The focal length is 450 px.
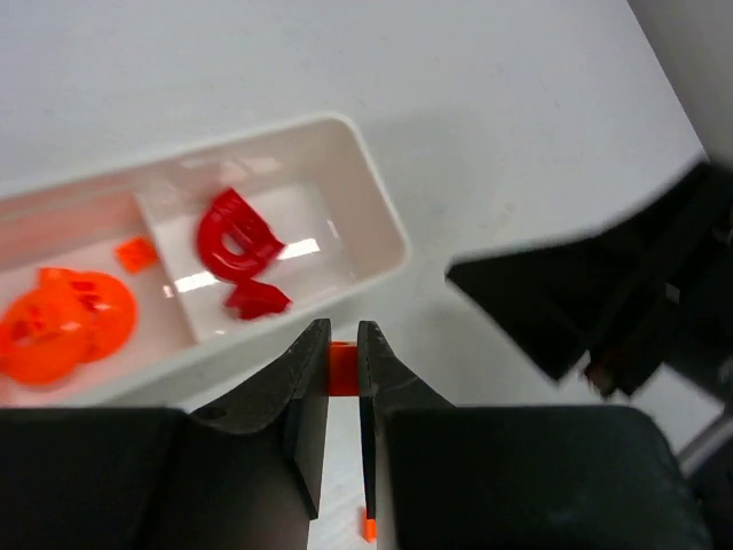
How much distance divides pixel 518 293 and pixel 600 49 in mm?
380

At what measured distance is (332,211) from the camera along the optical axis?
296mm

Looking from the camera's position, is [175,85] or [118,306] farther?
[175,85]

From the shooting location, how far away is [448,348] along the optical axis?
308 mm

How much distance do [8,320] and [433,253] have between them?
0.24 metres

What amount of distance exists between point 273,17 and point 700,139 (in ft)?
1.61

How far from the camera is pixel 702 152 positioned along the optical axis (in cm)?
47.7

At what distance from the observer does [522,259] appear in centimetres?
20.9

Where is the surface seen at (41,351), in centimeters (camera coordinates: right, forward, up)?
(-14.9, 20.2, -3.2)

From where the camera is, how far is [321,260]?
28.8 cm

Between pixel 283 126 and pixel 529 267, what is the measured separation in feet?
0.47

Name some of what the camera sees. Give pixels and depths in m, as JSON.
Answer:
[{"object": "tray", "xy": [376, 218], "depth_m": 0.258}, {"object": "orange brick", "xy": [344, 370], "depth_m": 0.133}]

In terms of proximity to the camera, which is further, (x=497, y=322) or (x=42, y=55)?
(x=42, y=55)

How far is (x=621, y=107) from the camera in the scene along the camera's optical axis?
44.2 centimetres

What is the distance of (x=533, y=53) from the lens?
1.351ft

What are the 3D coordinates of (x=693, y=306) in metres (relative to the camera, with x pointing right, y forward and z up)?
(0.120, 0.164, -0.009)

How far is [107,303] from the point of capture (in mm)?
224
